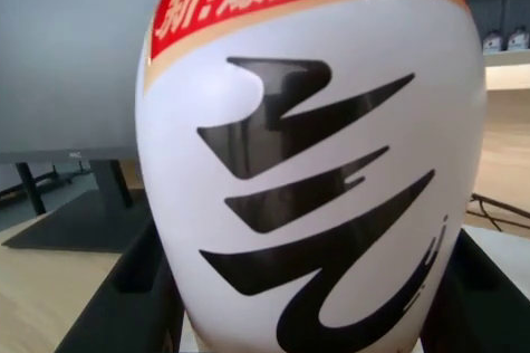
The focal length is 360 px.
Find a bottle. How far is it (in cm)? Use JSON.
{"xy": [309, 134], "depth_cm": 5.6}
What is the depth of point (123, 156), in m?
0.479
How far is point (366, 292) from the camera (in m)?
0.069
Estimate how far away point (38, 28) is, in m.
0.480
